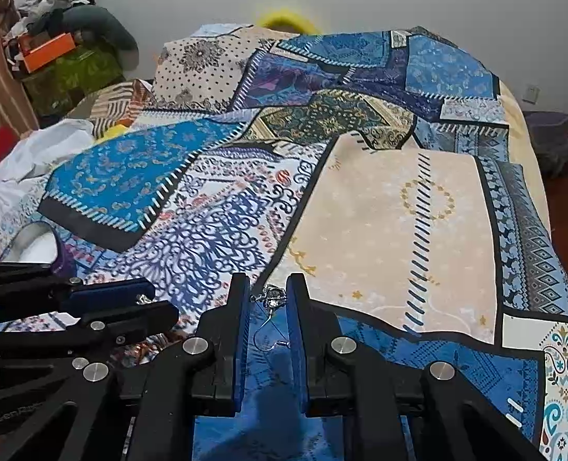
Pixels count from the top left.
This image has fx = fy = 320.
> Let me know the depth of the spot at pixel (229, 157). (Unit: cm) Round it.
Depth: 36cm.
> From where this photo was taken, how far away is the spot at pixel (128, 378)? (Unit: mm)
About 69mm.
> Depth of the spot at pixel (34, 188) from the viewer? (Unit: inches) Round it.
Roughly 15in from the viewpoint.
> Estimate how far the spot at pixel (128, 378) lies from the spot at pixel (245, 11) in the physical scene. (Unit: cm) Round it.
Close to 158cm.
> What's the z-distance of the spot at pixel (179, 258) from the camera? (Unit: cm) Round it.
I'd say 22cm.
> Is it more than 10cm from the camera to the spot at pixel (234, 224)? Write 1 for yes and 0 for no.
1
